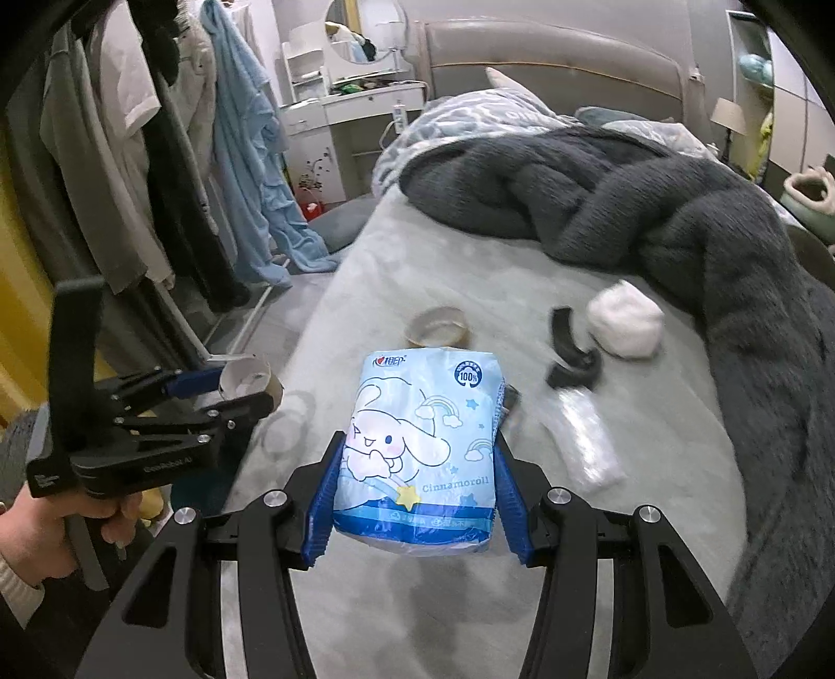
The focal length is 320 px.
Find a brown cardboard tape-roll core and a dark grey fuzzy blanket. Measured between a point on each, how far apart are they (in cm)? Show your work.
Brown cardboard tape-roll core: at (442, 326), depth ≈ 26.4 cm
Dark grey fuzzy blanket: at (604, 199), depth ≈ 27.2 cm
Offset in the image plane ≈ 23.0 cm
Depth offset = 27.2 - 26.4 = 0.8 cm
Total distance = sqrt(offset in the image plane^2 + depth offset^2) = sqrt(23.0^2 + 0.8^2) = 23.0 cm
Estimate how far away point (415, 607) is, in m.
0.134
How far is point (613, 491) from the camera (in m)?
0.162
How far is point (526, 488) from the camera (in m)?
0.081
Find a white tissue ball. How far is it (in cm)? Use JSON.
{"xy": [624, 322], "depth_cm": 22.0}
